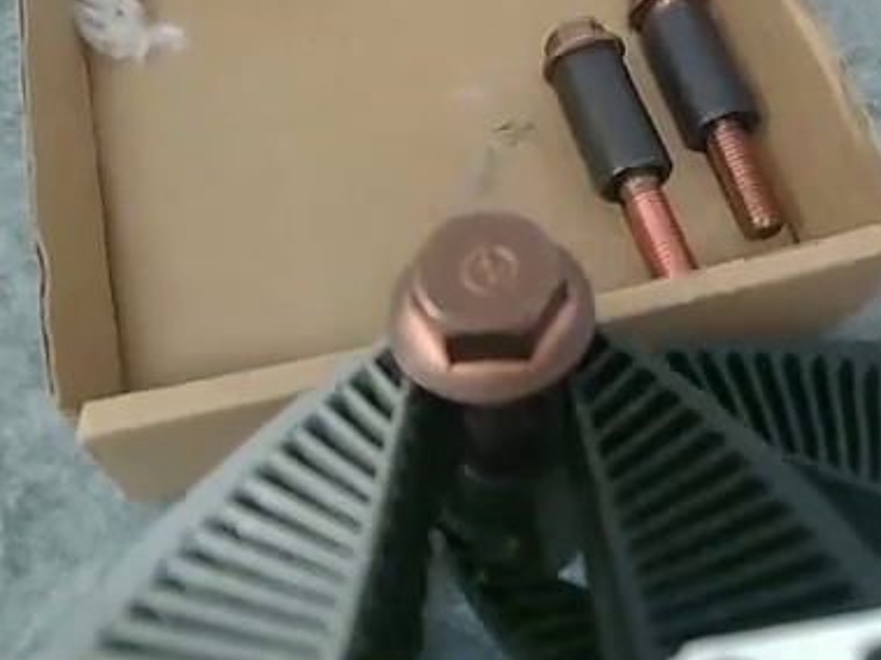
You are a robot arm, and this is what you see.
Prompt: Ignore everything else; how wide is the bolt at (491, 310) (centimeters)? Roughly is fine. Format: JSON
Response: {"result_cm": 2}

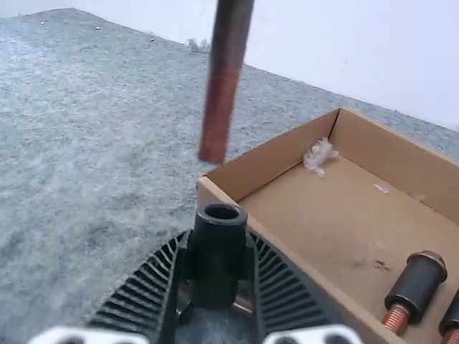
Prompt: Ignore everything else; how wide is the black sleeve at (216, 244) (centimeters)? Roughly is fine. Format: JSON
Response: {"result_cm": 2}

